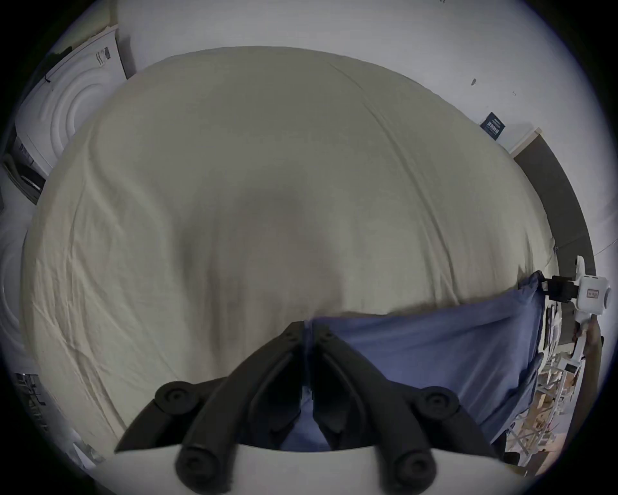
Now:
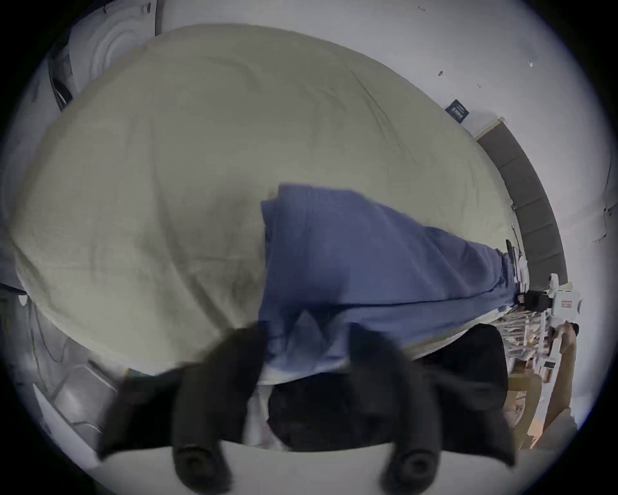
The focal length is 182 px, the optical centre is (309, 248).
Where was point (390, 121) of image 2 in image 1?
[452, 261]
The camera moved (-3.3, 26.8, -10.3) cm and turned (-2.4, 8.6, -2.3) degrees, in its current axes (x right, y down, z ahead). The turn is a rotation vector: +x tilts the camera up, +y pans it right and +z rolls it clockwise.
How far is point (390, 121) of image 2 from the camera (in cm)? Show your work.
Same point in image 1: (452, 261)
Lens distortion: too large to triangulate
Depth by eye ≈ 28.5 cm
